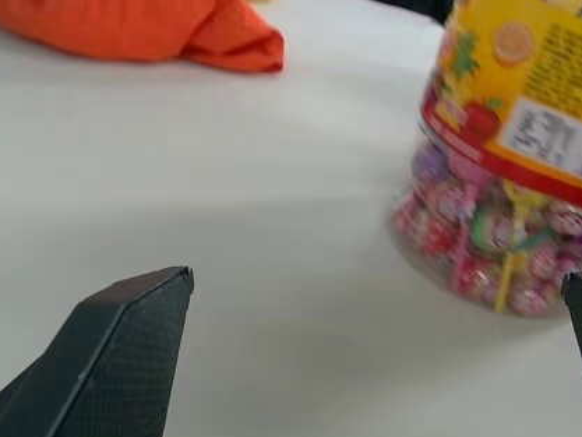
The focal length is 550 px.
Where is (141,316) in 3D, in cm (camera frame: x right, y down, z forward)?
(-2.1, 1.4, 7.9)

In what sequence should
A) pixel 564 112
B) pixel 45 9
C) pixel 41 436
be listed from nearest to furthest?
pixel 41 436
pixel 564 112
pixel 45 9

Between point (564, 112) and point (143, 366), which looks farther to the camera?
point (564, 112)

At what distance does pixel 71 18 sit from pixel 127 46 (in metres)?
0.040

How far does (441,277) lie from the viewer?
0.268 m

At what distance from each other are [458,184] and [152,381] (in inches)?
7.60

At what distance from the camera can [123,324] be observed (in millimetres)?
73

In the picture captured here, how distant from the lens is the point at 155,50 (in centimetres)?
42.8

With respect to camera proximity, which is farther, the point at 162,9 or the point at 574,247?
the point at 162,9

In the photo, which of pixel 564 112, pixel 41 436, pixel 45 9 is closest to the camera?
pixel 41 436

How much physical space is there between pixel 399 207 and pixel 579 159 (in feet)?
0.342

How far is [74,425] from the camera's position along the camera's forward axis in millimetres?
61

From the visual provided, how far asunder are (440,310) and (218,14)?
296 mm

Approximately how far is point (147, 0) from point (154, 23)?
0.015 m

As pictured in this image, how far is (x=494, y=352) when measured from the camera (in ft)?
0.776

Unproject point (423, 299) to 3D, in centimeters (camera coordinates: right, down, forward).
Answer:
(6.4, 3.9, 26.0)

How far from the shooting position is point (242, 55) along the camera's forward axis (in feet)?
1.489

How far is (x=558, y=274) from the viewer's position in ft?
0.779

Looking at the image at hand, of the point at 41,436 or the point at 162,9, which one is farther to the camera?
the point at 162,9

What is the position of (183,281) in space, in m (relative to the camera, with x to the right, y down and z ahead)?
(-0.019, 0.012, 0.102)

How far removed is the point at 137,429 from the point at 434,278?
0.217 metres

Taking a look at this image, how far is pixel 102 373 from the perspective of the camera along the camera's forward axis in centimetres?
6.6

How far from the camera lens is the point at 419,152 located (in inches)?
10.62
